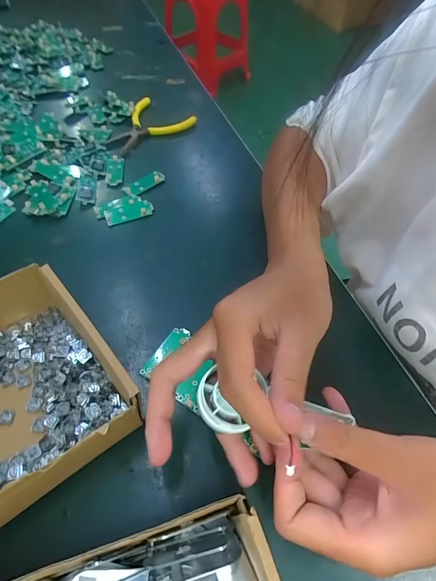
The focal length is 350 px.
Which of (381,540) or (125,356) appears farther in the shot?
(125,356)

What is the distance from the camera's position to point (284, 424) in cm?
16.6

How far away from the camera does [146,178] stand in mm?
404

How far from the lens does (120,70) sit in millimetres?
566

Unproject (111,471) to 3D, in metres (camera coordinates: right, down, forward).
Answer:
(-0.072, 0.123, 0.236)

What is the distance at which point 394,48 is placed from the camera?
0.24 meters

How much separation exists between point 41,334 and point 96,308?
4.8cm

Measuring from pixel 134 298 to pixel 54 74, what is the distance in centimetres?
42.4

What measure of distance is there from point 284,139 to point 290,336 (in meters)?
0.25

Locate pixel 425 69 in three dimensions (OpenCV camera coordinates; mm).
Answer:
(129, -138, 217)

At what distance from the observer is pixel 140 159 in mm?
432

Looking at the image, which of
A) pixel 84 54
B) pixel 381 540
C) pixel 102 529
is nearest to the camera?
pixel 381 540

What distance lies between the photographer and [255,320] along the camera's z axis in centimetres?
18.9

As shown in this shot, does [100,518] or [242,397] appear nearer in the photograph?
[242,397]

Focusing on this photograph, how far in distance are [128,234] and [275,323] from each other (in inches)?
8.75

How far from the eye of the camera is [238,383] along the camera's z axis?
17.0 centimetres

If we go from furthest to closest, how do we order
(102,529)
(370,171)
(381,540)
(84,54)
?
(84,54)
(370,171)
(102,529)
(381,540)

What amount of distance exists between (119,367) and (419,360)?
22.2 cm

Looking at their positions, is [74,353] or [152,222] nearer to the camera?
[74,353]

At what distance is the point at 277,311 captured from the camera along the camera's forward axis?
196mm

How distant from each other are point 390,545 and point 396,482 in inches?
1.02

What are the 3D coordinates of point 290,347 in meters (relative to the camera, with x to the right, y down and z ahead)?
(0.039, 0.031, 0.190)

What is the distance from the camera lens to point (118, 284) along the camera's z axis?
1.074ft
